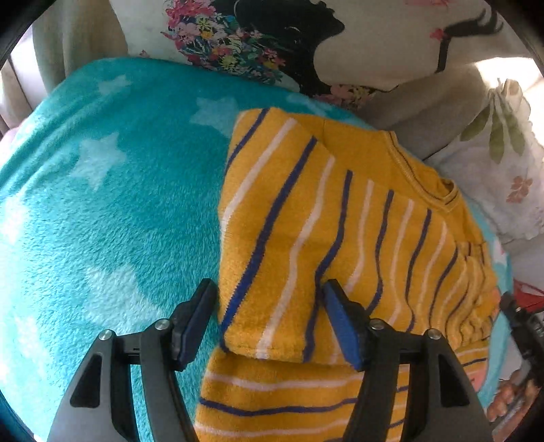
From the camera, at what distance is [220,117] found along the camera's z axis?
7.11 inches

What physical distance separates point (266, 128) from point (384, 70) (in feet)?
0.416

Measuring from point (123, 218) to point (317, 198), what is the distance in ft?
0.471

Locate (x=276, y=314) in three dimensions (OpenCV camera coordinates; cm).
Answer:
(0.3, 4.3, 9.8)

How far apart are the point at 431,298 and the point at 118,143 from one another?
327mm

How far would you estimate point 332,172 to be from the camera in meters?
0.156

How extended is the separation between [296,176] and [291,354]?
0.109 m

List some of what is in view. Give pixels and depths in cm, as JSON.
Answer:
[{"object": "teal blanket", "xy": [102, 204], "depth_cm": 12.9}, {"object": "yellow sweater", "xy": [340, 238], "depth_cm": 13.5}]

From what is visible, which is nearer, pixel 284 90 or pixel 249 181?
pixel 249 181

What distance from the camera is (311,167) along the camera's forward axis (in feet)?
0.484

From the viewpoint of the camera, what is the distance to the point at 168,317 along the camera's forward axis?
0.117 m

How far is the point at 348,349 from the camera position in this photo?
72 millimetres

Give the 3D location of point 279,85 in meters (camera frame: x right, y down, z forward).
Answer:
(0.010, -0.161, 0.196)

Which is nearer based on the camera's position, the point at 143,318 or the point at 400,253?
the point at 143,318

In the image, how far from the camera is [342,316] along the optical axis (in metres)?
0.084

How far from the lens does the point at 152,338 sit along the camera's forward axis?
63mm

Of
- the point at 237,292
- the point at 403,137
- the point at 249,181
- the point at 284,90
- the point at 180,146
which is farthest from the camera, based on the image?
the point at 403,137

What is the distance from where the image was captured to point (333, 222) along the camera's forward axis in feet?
0.452
